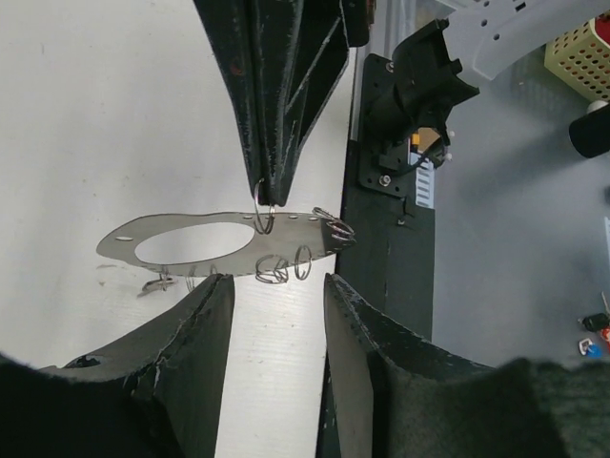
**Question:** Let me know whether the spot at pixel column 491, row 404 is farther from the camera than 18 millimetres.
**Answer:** Yes.

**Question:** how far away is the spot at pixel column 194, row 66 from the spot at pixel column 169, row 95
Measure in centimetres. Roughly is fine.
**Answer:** 5 centimetres.

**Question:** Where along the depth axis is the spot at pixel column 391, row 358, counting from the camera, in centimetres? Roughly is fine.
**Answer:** 8 centimetres.

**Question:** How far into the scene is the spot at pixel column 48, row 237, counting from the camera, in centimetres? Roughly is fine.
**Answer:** 36 centimetres.

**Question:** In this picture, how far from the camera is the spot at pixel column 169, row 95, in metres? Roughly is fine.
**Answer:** 0.44 metres.

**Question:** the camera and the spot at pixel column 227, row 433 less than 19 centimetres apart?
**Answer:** No.

